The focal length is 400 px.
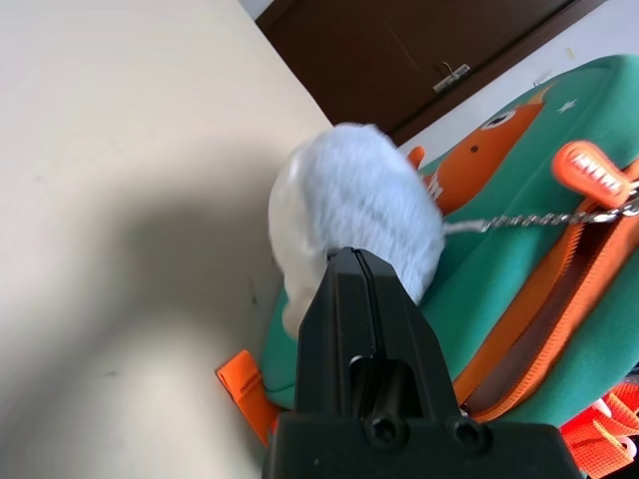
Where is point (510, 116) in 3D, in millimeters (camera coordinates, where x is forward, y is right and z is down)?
(190, 93, -61)

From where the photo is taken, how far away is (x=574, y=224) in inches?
5.25

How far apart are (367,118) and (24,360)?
5.542 feet

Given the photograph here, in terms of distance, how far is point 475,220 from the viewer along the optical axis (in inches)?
6.44

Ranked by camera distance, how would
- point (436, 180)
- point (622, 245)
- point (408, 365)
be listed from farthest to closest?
point (436, 180)
point (622, 245)
point (408, 365)

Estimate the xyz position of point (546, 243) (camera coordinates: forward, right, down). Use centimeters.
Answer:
(13.8, 8.0, 0.1)

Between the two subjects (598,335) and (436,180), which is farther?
(436,180)

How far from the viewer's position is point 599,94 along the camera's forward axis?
0.476ft

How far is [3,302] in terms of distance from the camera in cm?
15.9

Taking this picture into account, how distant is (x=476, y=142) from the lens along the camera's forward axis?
0.199m

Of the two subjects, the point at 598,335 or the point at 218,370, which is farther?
the point at 218,370

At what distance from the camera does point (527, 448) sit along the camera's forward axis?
0.061 m

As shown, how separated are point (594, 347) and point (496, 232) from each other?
0.167 ft

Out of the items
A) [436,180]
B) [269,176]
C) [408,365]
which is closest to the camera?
[408,365]

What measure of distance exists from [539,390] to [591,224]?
0.061m

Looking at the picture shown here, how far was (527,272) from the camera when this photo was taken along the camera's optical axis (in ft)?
0.463

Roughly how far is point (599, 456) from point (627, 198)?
0.140m

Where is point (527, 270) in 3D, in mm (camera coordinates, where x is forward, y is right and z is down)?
(141, 75, 10)

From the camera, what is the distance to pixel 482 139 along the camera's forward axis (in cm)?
19.5

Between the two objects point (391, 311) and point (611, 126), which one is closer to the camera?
point (391, 311)

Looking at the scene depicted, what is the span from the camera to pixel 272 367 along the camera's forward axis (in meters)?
0.242

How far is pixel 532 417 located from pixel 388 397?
90mm

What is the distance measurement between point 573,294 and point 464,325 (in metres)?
0.038
